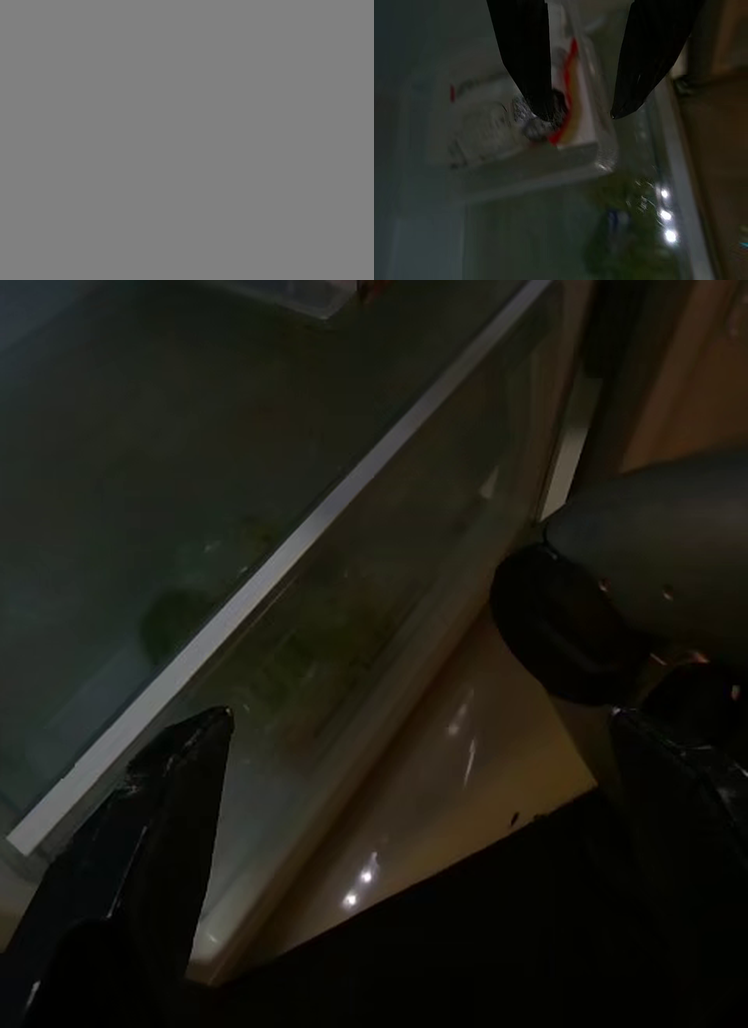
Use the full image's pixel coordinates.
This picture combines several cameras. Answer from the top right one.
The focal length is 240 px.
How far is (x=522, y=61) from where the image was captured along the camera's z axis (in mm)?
76

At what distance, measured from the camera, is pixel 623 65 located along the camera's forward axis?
89mm

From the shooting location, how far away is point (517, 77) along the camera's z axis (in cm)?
8.3

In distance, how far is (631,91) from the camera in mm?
87

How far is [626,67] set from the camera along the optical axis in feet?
0.284

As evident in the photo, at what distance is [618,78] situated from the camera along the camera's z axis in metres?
0.095

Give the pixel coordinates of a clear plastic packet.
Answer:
(550, 125)

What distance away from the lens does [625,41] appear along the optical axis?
0.082 metres

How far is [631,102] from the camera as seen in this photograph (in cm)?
9.1
